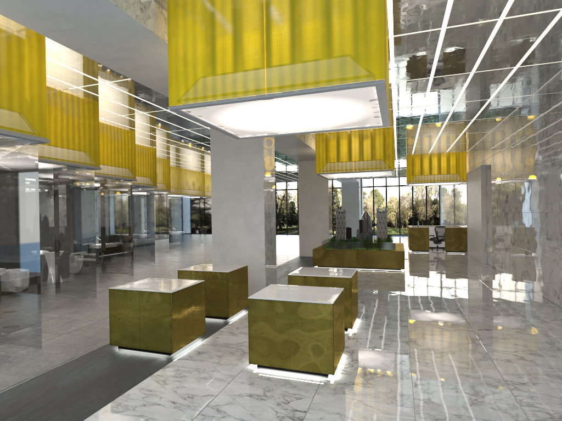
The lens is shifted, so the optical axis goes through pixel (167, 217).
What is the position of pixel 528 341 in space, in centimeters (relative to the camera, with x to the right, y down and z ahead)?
(678, 233, 880)

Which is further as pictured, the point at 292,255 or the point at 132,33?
the point at 292,255

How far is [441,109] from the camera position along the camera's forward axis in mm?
15850

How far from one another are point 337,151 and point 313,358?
14785 mm

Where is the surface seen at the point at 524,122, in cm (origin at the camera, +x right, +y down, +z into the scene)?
(1143, -304, 1497)

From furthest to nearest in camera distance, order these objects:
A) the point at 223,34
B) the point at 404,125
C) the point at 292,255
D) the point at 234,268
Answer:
the point at 292,255 > the point at 404,125 > the point at 234,268 > the point at 223,34

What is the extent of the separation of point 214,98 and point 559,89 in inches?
407

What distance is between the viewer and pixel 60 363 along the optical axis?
7847 millimetres

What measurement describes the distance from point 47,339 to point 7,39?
5671 millimetres

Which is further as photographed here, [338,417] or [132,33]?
[132,33]

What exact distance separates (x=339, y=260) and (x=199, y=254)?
977cm

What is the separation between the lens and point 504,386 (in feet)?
21.7

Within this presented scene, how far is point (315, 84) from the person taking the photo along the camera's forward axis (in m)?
6.34

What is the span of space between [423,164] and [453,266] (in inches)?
368

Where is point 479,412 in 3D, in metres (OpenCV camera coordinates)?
(3.83, 2.40, 5.75)

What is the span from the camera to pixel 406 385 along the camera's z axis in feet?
21.9

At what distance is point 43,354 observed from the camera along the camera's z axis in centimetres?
835

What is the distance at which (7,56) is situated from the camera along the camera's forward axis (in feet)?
26.0

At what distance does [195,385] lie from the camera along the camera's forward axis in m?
6.78

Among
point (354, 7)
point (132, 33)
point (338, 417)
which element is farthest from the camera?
point (132, 33)

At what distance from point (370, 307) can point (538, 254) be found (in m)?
5.90

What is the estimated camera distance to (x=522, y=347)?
845cm

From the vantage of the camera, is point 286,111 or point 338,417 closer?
point 338,417
